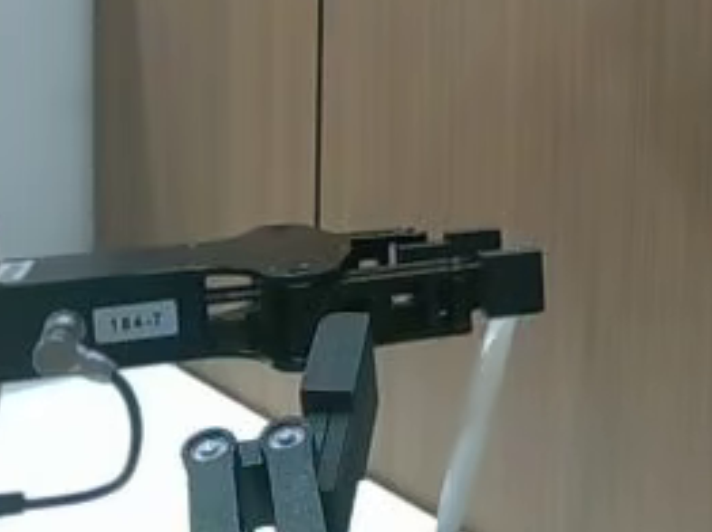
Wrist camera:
Q1. How much depth separates the surface at column 305, row 446 from the surface at column 569, row 394?
A1. 39.1 cm

Q2. I need to know: is the surface at column 659, row 443 nearer the camera than the surface at column 156, row 460 is? (yes/no)
A2. Yes

Q3. Estimate the camera's range to the surface at column 615, row 500.
A3. 53.0 cm

Q4. Depth estimate for the surface at column 667, row 229, please.
A4. 47.4 cm

Q5. The surface at column 145, row 169 is how far from the camera?
A5. 92.8 cm

Q6. Could you tell me how far apart the surface at column 659, row 443 and the surface at column 667, row 229 really are?
A6. 10.2 cm

